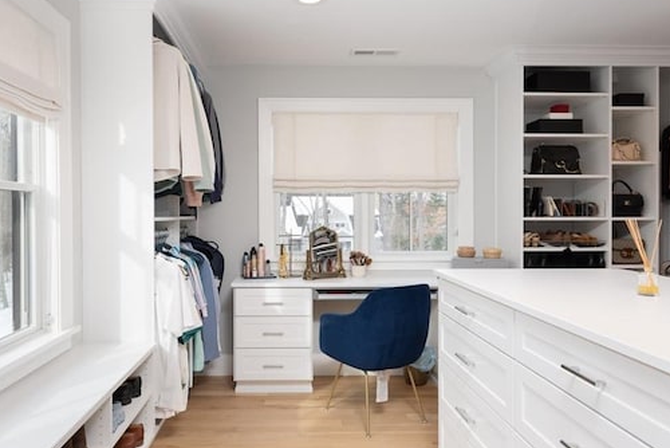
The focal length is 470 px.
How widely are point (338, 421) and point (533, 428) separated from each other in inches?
63.9

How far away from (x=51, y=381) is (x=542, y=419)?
5.75 ft

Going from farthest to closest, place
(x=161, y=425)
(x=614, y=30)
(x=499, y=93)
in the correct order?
1. (x=499, y=93)
2. (x=614, y=30)
3. (x=161, y=425)

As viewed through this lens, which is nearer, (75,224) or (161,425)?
(75,224)

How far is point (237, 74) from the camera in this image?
3.68 metres

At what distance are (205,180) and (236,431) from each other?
145 cm

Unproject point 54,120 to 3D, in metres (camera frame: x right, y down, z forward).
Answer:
(-1.28, -0.47, 2.04)

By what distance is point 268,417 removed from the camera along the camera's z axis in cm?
283

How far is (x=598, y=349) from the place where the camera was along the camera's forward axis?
44.8 inches

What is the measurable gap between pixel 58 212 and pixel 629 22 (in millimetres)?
3454

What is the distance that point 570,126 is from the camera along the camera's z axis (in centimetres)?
360

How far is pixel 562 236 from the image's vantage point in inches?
143

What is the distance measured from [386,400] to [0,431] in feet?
7.23

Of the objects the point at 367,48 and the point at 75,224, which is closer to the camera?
the point at 75,224

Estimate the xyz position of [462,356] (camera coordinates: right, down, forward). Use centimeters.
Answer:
(51, 53, 194)

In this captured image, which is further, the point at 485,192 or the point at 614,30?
the point at 485,192

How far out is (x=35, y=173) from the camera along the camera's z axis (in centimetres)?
200

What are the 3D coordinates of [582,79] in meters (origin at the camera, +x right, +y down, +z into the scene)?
(1.79, -1.05, 3.57)

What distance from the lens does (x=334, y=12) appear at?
9.04 feet

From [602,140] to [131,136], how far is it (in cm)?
324

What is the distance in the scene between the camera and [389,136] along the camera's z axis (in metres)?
3.81

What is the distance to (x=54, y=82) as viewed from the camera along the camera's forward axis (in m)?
2.00

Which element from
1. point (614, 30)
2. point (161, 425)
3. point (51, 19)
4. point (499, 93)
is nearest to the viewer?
point (51, 19)
